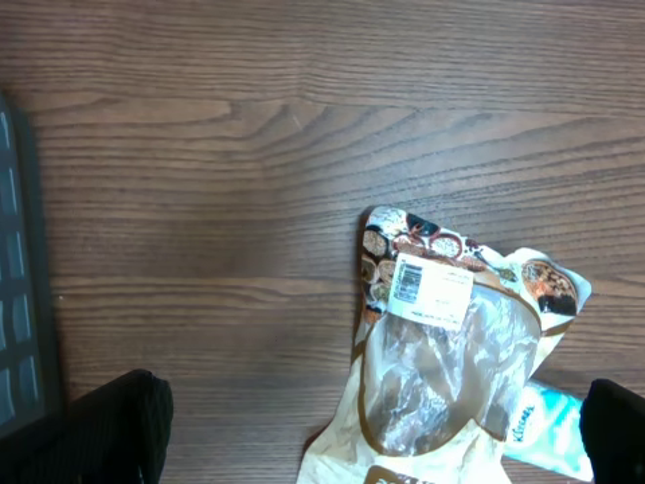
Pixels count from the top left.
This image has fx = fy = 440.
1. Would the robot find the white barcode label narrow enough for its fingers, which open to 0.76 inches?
No.
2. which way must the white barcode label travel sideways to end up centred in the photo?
Left.
